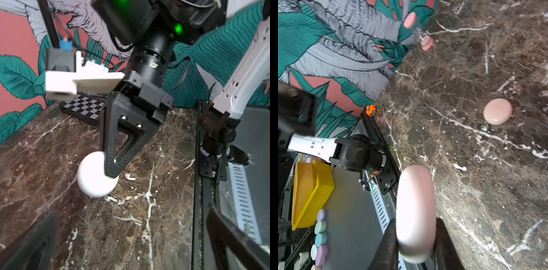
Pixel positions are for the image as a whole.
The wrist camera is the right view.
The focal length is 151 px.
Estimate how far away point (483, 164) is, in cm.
29.4
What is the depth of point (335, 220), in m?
0.582
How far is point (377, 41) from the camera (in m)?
0.577
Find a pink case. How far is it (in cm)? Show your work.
Position in the image: (498, 111)
Endpoints: (491, 100), (504, 122)
Span in the image = √((504 − 491)² + (122 − 100)²) = 26 px
Actual span ≈ 4.8 cm
Depth = focal length × actual span ÷ span in the image = 151 × 4.8 ÷ 26 = 27.9 cm
